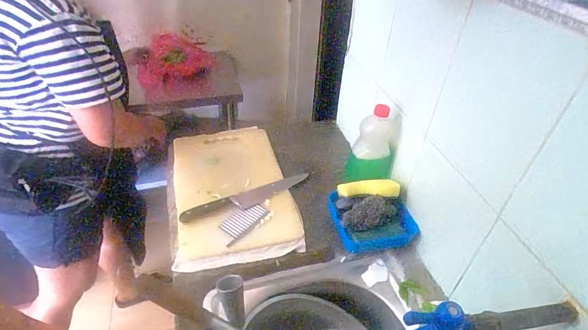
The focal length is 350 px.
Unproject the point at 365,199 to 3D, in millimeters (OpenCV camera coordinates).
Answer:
(146, 71, 728)

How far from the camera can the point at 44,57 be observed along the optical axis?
2.293 feet

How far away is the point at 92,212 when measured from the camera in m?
0.914

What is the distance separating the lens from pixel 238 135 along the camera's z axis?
103.2cm

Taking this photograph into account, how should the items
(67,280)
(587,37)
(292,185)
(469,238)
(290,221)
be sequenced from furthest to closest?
(67,280) > (292,185) > (290,221) > (469,238) > (587,37)

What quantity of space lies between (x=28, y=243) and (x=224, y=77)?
815mm

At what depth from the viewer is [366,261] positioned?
723mm

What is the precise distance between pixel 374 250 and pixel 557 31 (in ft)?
1.587

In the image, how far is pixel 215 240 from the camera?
0.720 m

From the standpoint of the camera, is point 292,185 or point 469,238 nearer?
point 469,238

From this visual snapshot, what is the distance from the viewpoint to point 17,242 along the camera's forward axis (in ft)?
2.886

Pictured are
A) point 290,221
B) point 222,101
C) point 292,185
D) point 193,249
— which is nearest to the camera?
point 193,249

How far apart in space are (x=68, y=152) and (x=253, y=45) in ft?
2.096

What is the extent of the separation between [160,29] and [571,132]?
1.396 metres

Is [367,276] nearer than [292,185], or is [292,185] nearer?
[367,276]

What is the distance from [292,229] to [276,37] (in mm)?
575

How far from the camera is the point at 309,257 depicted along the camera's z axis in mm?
720

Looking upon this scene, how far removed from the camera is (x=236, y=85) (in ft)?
4.585

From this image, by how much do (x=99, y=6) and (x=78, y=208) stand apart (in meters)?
0.977

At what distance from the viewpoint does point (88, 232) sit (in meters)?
0.941

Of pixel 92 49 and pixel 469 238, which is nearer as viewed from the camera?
pixel 469 238

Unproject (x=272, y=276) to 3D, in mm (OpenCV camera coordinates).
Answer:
(-43, 217, 691)

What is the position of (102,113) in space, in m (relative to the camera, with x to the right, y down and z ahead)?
(-0.423, -0.114, 0.783)
